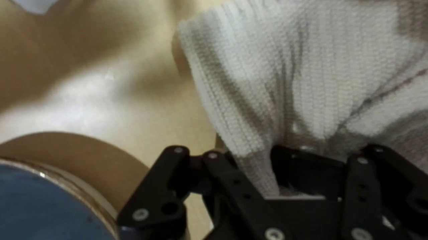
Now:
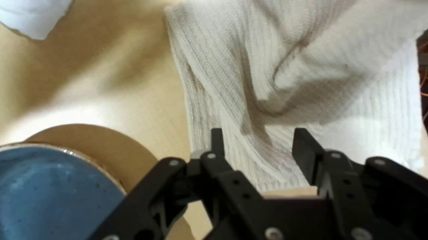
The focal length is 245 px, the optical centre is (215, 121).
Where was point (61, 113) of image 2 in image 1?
[55, 116]
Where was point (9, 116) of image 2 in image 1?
out of view
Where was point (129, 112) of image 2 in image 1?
[146, 129]
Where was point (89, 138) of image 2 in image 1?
[88, 153]
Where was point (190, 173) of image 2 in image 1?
on the gripper
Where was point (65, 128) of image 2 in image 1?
[59, 135]
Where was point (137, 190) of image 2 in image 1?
on the gripper
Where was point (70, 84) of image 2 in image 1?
[72, 79]
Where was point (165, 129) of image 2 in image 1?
hidden
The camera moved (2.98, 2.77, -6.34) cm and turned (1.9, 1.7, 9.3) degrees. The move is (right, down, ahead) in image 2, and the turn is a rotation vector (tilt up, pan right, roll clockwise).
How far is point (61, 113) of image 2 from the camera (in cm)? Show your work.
In image 1: (55, 116)
Lens distortion: small
Corrected for the turn = (55, 116) rotated by (-1.9, -1.7, -9.3) degrees = (46, 151)
Parallax in y = 151 − 113 = 38 px
Pixels from centre = 151 − 121 = 30 px
Depth = (focal length × move down − pixels from centre × move ahead) / parallax = (245 × 2.77 − 30 × (-6.34)) / 38 = (678.65 − (-190.2)) / 38 = 868.85 / 38 = 22.9 cm
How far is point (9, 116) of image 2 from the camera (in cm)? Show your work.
In image 1: out of view, so can't triangulate
Depth ≈ 23.4 cm
